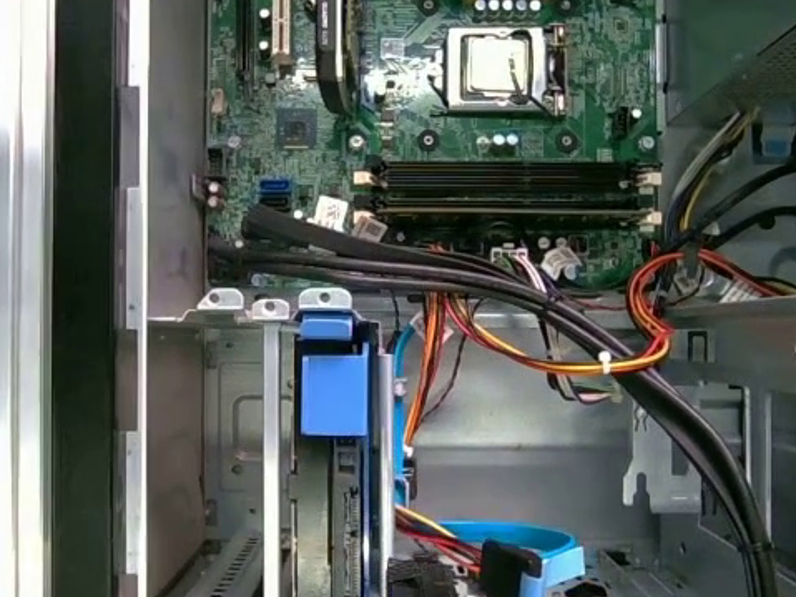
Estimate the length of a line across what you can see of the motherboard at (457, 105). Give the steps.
True size ≈ 24.3 cm
Endpoints: (208, 105), (657, 105)
Apparent size = 657 − 208 = 449 px
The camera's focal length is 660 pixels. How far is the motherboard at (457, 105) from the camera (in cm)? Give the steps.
Depth = focal length × true size ÷ apparent size = 660 × 24.3 ÷ 449 = 35.7 cm
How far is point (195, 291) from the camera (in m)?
0.347
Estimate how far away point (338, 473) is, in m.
0.218
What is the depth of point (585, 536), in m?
0.369
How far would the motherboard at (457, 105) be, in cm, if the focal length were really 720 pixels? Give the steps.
Depth = focal length × true size ÷ apparent size = 720 × 24.3 ÷ 449 = 39.0 cm
